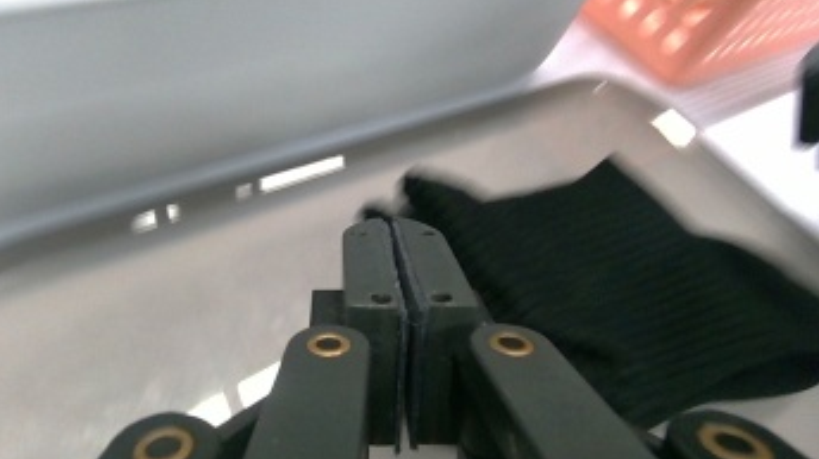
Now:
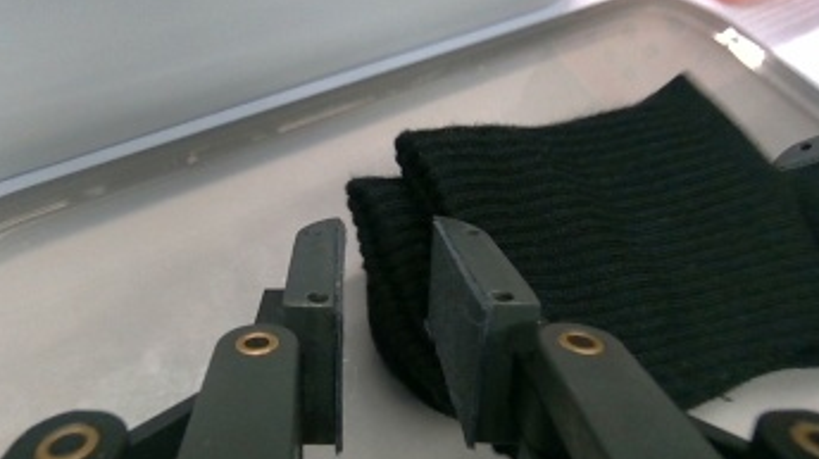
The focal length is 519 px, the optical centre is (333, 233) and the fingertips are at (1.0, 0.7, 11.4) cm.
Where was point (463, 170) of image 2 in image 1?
[437, 216]
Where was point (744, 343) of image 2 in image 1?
[667, 378]
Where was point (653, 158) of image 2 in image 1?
[590, 220]
